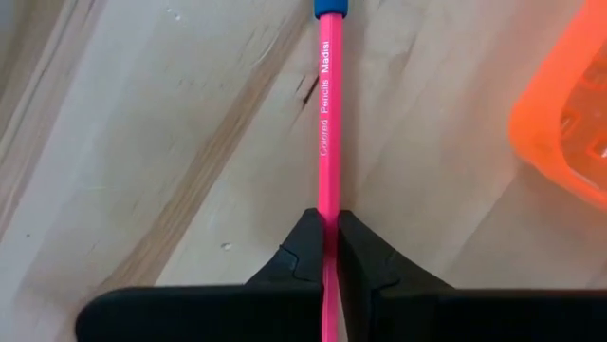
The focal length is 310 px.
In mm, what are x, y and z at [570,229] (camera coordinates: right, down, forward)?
(90, 19, 103)

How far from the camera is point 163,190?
0.11 meters

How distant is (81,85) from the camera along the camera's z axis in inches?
4.09

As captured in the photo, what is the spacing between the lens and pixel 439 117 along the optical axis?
0.10 m

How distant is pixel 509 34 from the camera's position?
0.09 m

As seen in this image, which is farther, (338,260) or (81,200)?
(81,200)

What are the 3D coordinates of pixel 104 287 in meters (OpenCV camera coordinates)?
(-0.077, 0.043, 0.116)

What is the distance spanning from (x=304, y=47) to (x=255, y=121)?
0.03 metres

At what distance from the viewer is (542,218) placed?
0.10m

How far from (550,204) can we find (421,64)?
6.4cm

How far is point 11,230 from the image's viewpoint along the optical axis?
11.4 cm

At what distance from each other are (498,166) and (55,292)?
0.553 feet

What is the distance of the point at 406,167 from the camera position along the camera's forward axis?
0.336 feet

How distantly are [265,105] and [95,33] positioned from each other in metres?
0.06

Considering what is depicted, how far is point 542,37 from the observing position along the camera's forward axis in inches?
3.69
